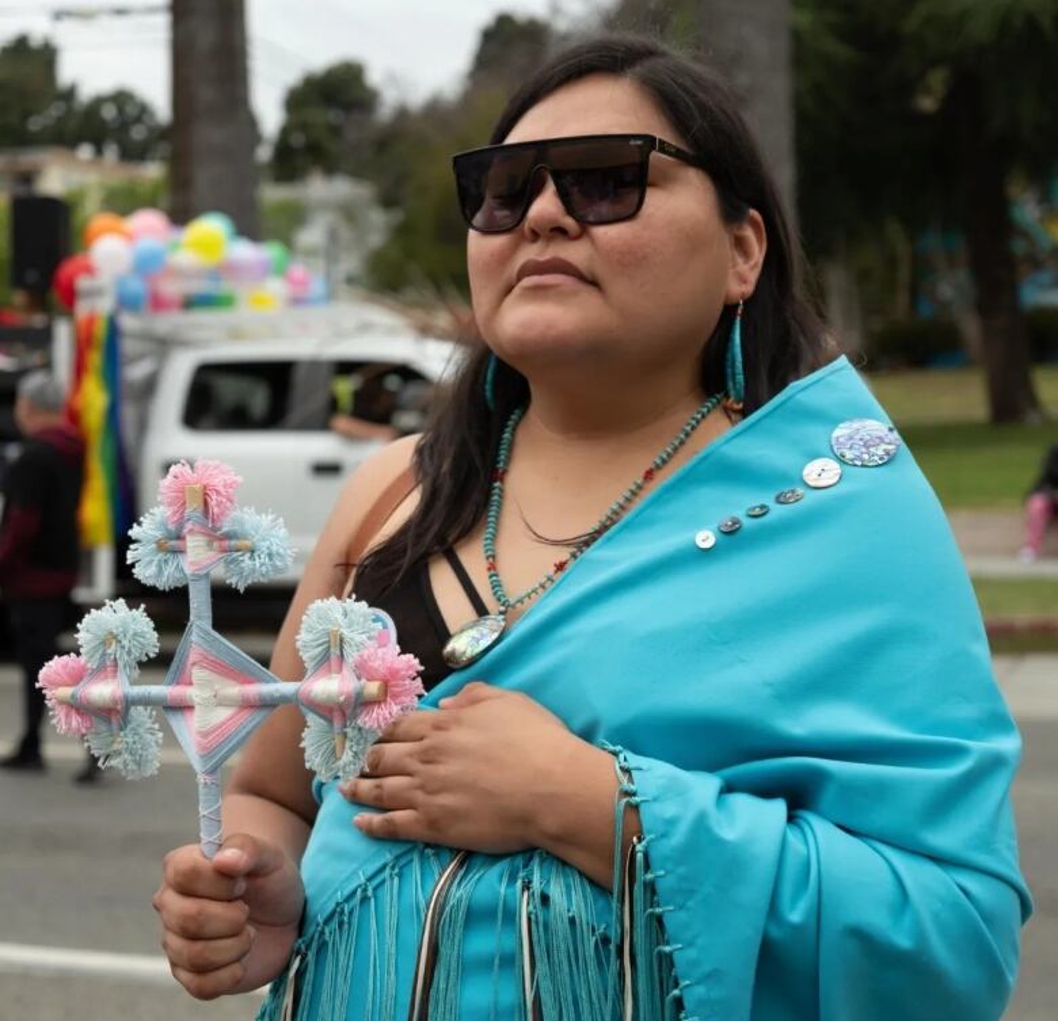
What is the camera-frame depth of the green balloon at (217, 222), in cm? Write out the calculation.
Edges: (202, 213), (234, 235)
Actual size across the line of sight ≈ 33.6 cm
Size in the image = √((234 - 202)² + (235 - 213)²) = 39 px
Focal length ≈ 1770 px
Distance = focal length × actual size / size in the image = 1770 × 33.6 / 39 = 1524.9 cm
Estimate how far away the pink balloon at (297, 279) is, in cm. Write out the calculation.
Edges: (298, 263), (298, 300)
Actual size across the line of sight ≈ 26.8 cm
Size in the image = 300 - 263 = 37 px
Distance = focal length × actual size / size in the image = 1770 × 26.8 / 37 = 1282.1 cm
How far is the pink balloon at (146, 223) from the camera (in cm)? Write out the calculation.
Edges: (126, 224), (171, 224)
Actual size across the line of sight ≈ 31.3 cm
Size in the image = 171 - 126 = 45 px
Distance = focal length × actual size / size in the image = 1770 × 31.3 / 45 = 1231.1 cm
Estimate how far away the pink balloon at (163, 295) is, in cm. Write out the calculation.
Edges: (163, 273), (163, 312)
Actual size across the line of sight ≈ 26.5 cm
Size in the image = 312 - 273 = 39 px
Distance = focal length × actual size / size in the image = 1770 × 26.5 / 39 = 1202.7 cm
